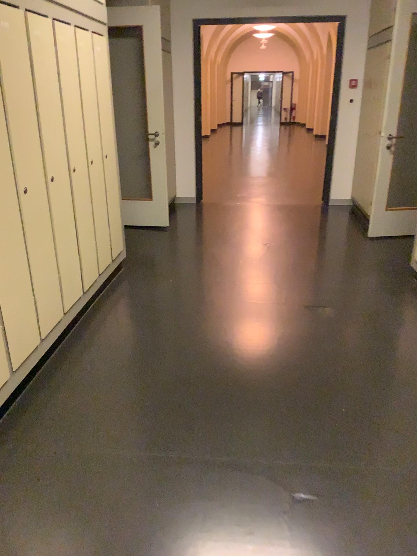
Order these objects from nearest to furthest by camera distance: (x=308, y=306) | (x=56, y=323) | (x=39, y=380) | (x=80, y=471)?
(x=80, y=471) → (x=39, y=380) → (x=56, y=323) → (x=308, y=306)

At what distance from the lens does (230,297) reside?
3359 millimetres

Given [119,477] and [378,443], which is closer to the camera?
[119,477]

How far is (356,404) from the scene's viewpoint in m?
2.21

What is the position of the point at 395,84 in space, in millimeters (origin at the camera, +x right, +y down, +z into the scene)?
(1711, -1707, 4195)

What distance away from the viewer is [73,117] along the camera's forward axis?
272cm

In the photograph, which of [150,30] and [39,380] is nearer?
[39,380]

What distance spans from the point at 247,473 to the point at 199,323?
1.28 metres

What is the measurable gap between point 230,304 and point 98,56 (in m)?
1.88

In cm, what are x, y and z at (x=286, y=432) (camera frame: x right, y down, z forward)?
(35, 71, 204)

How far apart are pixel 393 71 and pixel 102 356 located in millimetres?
3605

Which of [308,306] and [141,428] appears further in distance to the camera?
[308,306]

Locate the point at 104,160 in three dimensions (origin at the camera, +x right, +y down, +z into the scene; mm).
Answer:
(-738, -794, 3285)

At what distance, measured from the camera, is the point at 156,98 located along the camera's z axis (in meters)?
4.64

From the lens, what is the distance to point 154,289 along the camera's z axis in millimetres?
3531

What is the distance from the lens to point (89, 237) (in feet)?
10.1

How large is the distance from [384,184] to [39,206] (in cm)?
341

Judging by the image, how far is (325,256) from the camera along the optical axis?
4160mm

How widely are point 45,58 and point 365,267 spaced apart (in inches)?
112

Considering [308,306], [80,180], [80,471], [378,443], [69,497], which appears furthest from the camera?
[308,306]

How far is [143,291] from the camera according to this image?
11.5 feet

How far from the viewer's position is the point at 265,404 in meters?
2.23

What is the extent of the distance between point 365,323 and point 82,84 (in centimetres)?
233
